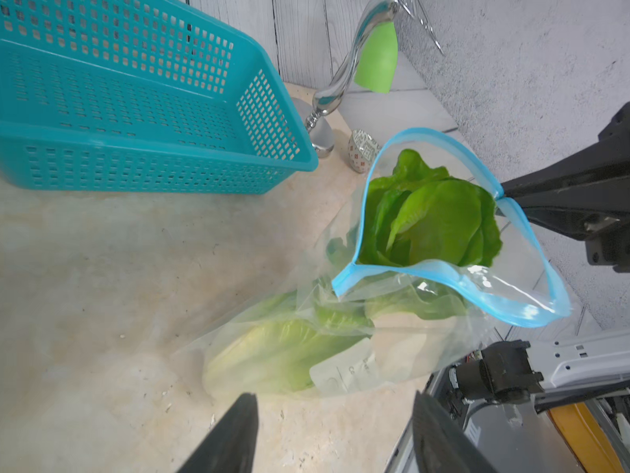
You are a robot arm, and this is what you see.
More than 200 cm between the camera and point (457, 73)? Nope
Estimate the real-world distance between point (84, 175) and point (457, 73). About 74.5 cm
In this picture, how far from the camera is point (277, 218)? About 43.5 cm
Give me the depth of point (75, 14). About 32.3 cm
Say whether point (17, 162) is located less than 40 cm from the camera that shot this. Yep
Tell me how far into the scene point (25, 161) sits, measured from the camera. About 22.5 cm
